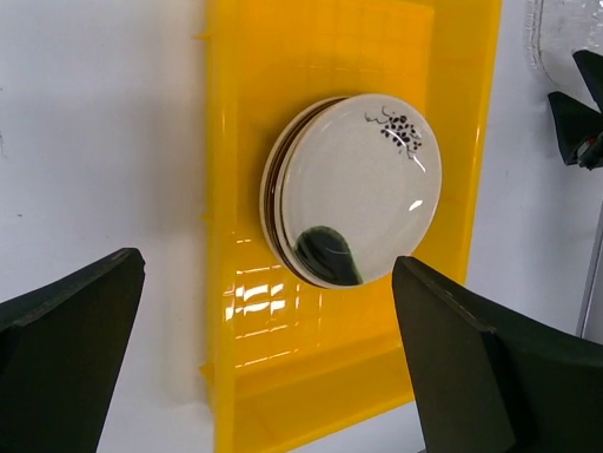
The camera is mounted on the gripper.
To get to the yellow plastic bin at <319, 15>, does the top plate at <360, 186> need to travel up or down in the frame?
=> up
From the camera's perspective, does the top plate at <360, 186> sit right or left of the hand?
=> right
Gripper needs clearance from the yellow plastic bin at <319, 15>. Right or left?
=> left
Is 300mm forward too far, in the sense that the gripper's fingertips would go past the top plate at <360, 186>? (yes/no)
=> yes
